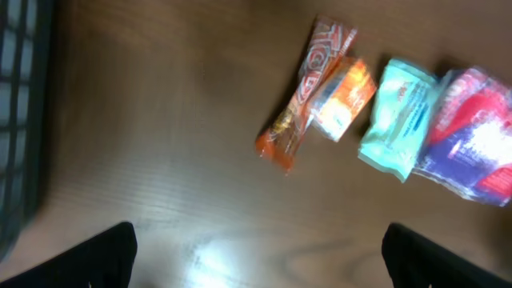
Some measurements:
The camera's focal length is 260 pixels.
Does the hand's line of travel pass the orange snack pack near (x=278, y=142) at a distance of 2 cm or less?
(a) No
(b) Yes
a
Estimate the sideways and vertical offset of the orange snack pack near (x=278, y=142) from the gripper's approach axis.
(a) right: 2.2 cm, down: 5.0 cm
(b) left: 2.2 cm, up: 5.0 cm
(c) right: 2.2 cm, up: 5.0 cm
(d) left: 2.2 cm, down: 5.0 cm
a
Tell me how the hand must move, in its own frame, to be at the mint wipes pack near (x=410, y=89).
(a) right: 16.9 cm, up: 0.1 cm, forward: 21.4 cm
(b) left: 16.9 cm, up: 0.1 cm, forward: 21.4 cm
a
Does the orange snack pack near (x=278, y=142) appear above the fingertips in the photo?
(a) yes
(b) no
a
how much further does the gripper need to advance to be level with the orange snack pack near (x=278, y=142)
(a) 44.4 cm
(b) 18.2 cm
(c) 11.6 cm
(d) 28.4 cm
b
